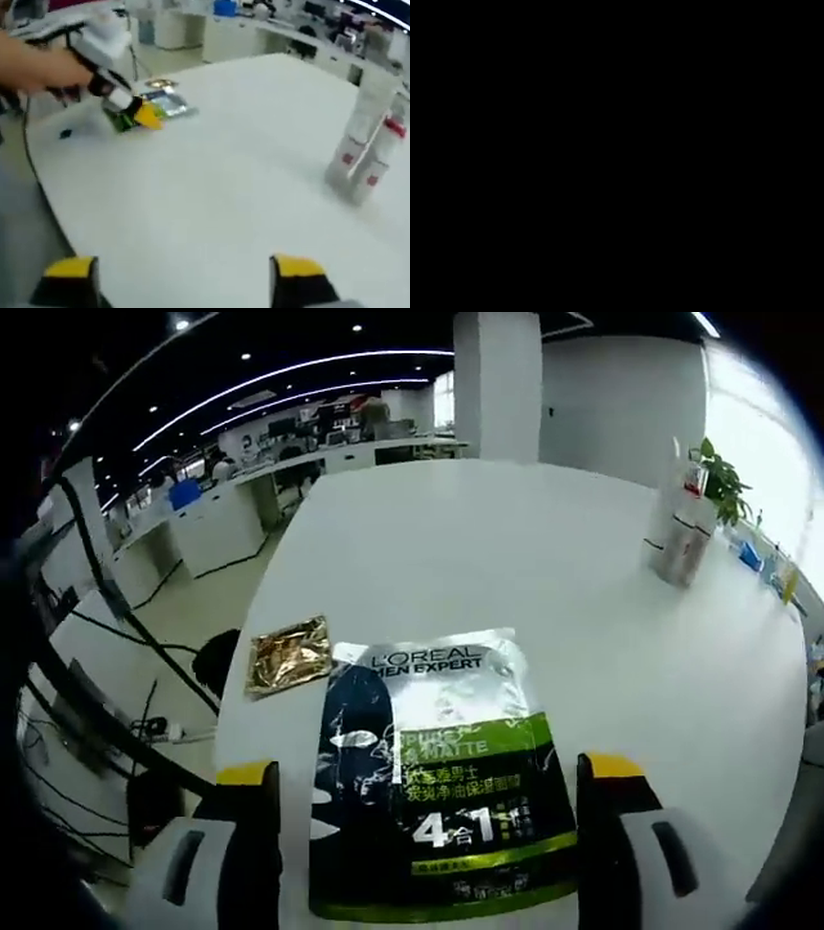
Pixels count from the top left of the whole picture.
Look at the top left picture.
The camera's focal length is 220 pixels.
- Order the spot at <304, 252> and the spot at <75, 174> by distance to the camera: which is closest?
- The spot at <304, 252>
- Quick one: depth of the spot at <267, 212>, in metres?
- Approximately 0.245 m
- how far away is the spot at <327, 182> from the camera in this shot
Give it in metres.
- Approximately 0.296 m
- please estimate depth for the spot at <106, 141>
Give it in metres.
- Approximately 0.311 m
- Checking: how far is the spot at <138, 305> from the spot at <106, 141>, in metres?
- Approximately 0.241 m
- From this vantage point, how far off is the spot at <141, 52>, in metres?
- Approximately 3.261 m
- Judging from the image, how far is the spot at <304, 252> from the spot at <267, 212>, in metres?
- Approximately 0.067 m
